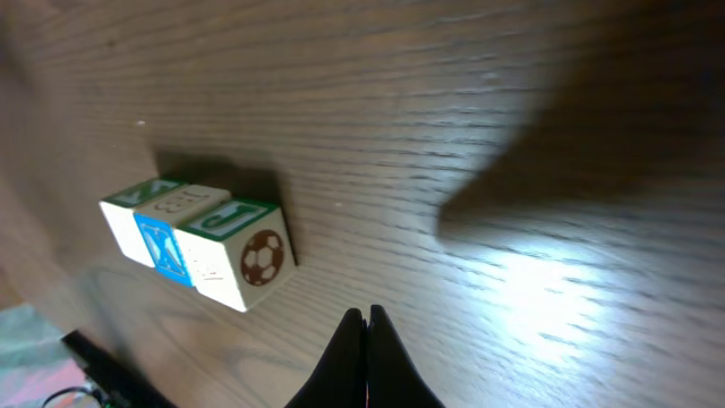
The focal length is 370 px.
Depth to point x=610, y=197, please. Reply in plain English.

The depth of point x=610, y=197 is 78 mm.

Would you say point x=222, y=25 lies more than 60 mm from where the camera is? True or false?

True

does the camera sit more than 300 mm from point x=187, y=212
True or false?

False

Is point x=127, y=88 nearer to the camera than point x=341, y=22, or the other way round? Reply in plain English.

Between point x=341, y=22 and point x=127, y=88, the one that comes first in depth is point x=341, y=22.

